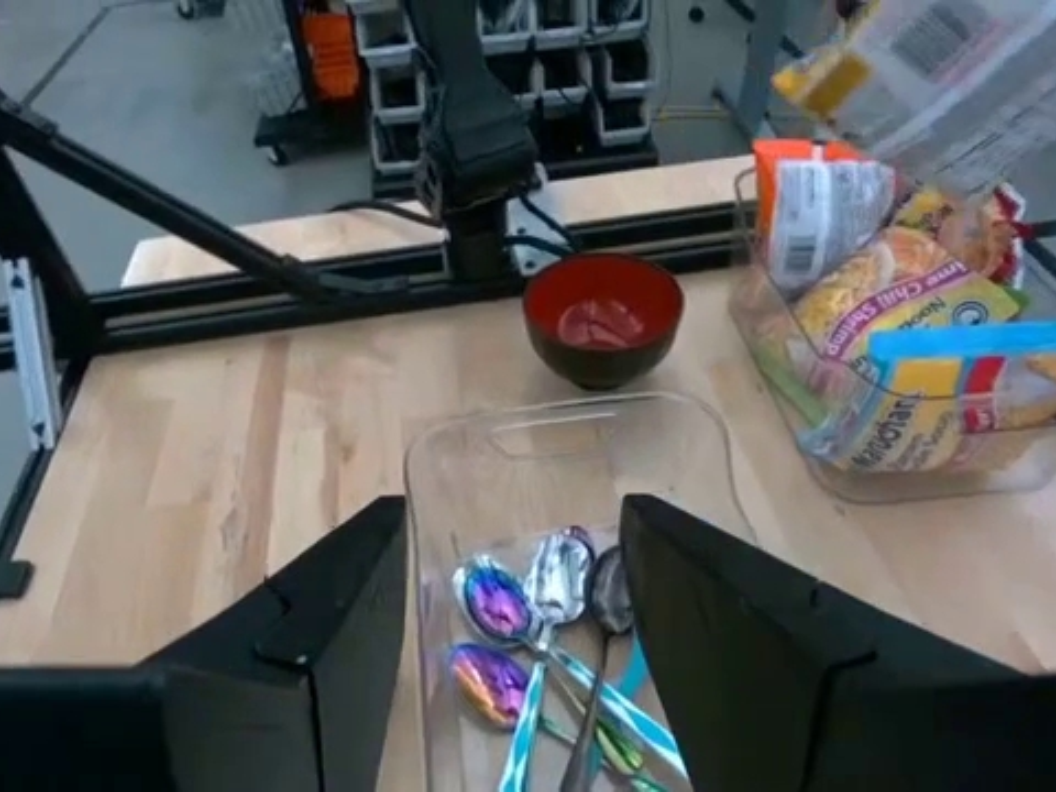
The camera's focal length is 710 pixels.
the red bowl grasp width ... 11 centimetres
camera range to the silver spoon located at 608,595 ... 40 centimetres
true distance the red bowl located at 603,300 to the silver spoon located at 608,595 ... 24 centimetres
the red bowl depth value ... 55 centimetres
